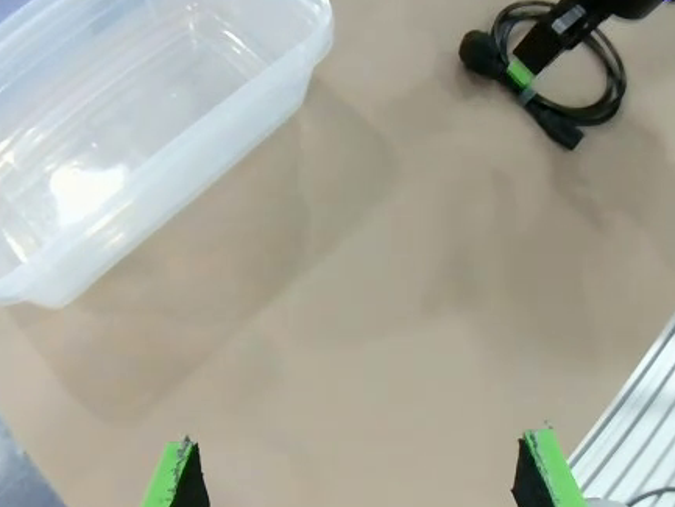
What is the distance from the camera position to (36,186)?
447 mm

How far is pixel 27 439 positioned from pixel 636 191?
1.961ft

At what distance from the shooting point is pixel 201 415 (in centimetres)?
40.7

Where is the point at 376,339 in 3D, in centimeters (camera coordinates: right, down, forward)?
(3.0, 6.7, 43.7)

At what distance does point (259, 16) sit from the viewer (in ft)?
1.544

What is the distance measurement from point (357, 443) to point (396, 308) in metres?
0.112

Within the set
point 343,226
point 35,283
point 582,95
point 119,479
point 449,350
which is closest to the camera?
point 35,283

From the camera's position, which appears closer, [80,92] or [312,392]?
[312,392]

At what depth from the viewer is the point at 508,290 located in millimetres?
460

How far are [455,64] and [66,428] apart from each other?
485mm

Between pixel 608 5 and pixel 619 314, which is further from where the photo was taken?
pixel 619 314

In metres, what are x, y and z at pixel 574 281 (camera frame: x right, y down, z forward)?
(0.209, 0.023, 0.468)

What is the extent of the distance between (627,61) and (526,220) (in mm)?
268

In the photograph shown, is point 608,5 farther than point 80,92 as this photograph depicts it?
No

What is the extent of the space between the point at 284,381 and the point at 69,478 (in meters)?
0.190

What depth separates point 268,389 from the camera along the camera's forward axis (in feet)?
1.373

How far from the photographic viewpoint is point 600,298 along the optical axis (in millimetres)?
464

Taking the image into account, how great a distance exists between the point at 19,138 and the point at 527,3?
545 mm

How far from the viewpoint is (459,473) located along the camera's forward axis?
0.406 metres

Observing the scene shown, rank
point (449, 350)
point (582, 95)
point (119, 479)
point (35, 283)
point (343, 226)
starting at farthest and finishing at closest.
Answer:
point (582, 95) > point (343, 226) > point (449, 350) > point (119, 479) > point (35, 283)

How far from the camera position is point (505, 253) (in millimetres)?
471

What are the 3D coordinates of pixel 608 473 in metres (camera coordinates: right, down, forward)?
(0.306, 0.246, 0.552)

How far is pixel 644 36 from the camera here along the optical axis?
586mm
